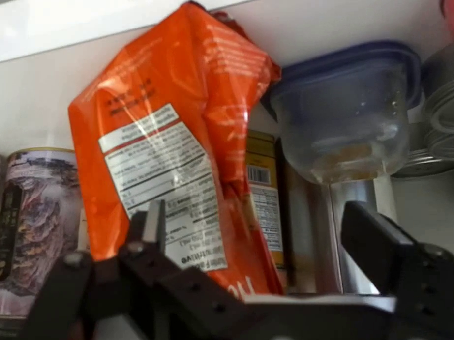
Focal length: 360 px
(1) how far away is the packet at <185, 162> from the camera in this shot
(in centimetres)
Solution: 15.8
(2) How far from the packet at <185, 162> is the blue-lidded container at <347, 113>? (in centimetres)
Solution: 8.8
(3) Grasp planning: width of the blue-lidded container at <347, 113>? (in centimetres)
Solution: 7.7
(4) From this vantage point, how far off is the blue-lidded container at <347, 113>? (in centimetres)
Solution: 18.0
